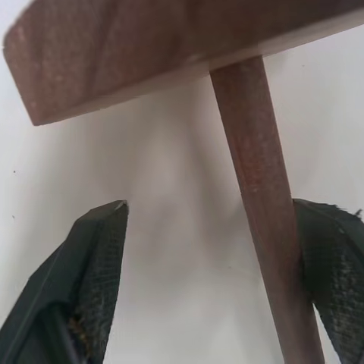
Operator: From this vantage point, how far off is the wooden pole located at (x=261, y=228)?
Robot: 81 millimetres
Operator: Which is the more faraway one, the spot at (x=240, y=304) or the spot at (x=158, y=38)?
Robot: the spot at (x=240, y=304)
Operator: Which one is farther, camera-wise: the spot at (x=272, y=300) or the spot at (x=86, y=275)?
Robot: the spot at (x=272, y=300)
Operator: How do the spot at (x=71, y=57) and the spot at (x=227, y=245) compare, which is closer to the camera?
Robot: the spot at (x=71, y=57)
